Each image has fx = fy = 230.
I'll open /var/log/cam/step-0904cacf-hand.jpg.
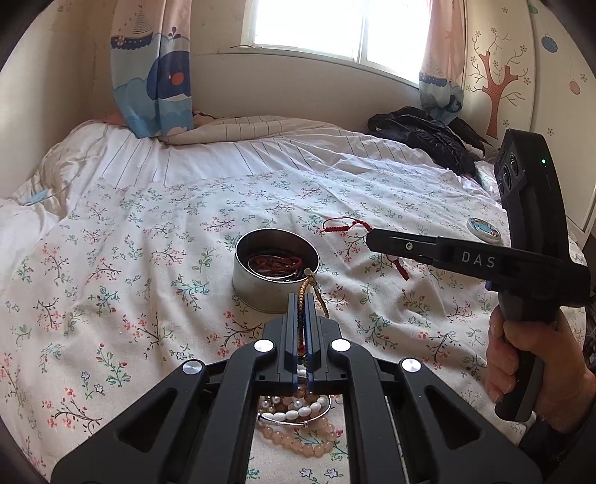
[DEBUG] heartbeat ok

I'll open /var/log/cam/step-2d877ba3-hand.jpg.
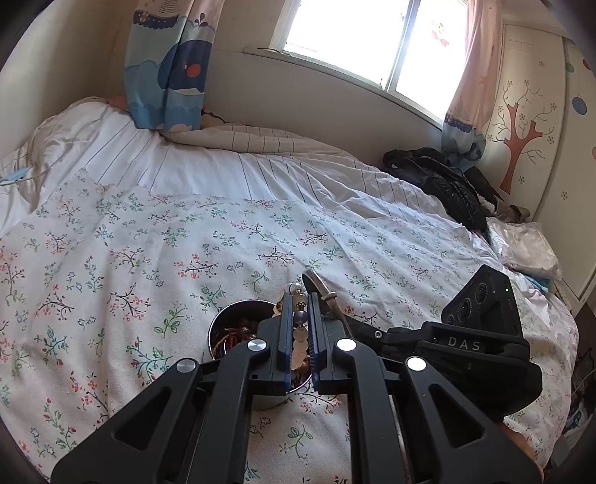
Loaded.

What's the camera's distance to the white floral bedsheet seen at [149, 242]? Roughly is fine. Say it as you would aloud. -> twenty-nine centimetres
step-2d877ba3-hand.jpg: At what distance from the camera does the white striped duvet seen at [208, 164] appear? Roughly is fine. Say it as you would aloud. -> sixty centimetres
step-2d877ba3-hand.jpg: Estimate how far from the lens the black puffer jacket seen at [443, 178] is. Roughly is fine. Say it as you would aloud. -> eighty-three centimetres
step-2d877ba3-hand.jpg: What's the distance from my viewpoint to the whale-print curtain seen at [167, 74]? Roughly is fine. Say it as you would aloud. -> fifty-three centimetres
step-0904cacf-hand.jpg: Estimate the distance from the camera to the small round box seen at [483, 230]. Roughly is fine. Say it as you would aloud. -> forty centimetres
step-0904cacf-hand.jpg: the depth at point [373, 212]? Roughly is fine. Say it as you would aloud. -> forty-two centimetres
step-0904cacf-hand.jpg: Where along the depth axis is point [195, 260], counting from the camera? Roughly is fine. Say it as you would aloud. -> twenty-nine centimetres
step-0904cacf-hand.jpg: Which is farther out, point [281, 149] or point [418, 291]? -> point [281, 149]
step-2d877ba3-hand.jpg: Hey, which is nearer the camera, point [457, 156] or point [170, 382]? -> point [170, 382]
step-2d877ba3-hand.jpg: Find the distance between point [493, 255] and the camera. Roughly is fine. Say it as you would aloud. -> sixty-three centimetres
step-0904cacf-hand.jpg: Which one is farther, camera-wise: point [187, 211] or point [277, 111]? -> point [277, 111]
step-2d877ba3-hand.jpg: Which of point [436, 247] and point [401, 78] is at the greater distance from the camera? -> point [401, 78]
